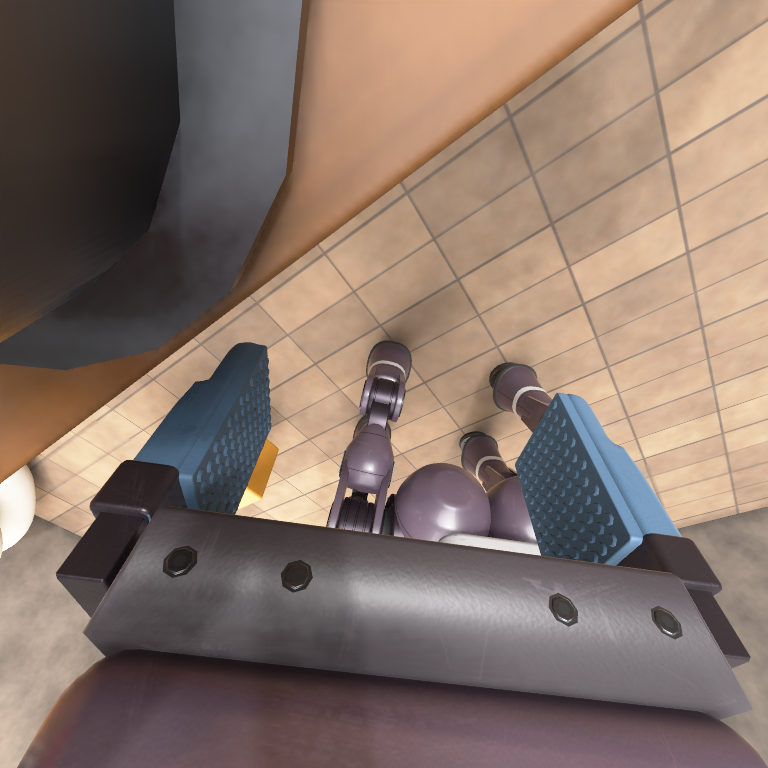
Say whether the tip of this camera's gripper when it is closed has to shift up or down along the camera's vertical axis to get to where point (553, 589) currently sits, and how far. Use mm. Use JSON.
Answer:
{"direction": "down", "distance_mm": 25}

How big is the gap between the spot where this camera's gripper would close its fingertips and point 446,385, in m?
0.94

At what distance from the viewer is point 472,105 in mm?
39

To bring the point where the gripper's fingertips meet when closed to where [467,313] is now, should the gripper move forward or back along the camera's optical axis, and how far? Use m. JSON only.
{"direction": "forward", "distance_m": 0.777}

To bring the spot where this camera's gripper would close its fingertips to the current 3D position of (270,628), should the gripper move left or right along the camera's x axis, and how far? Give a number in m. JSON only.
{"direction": "left", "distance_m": 0.023}

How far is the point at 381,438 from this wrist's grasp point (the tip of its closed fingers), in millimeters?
516

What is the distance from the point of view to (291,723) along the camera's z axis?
0.04 m

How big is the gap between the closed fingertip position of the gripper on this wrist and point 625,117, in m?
0.83

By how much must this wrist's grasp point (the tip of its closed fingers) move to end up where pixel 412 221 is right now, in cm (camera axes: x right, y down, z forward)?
(5.3, -35.5, 65.0)

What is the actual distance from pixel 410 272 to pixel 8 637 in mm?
1951

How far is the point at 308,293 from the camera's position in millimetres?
892

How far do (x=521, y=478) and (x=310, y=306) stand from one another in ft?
2.76

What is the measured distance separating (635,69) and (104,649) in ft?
3.03

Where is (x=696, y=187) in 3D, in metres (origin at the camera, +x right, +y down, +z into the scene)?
(0.613, -0.385, 0.721)

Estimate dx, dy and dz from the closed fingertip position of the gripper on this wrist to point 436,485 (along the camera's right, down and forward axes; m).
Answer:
(0.071, 0.142, 0.419)

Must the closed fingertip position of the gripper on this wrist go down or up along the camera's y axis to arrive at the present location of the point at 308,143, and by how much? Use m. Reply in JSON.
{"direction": "up", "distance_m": 0.037}

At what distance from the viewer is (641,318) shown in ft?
2.94

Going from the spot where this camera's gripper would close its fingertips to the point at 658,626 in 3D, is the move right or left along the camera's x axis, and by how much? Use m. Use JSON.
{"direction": "right", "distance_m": 0.037}

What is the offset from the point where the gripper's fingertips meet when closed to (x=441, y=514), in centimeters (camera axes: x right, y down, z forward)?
(7.5, 17.7, 39.5)

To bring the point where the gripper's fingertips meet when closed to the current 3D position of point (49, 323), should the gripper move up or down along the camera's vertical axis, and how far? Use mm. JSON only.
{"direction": "up", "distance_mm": 18}
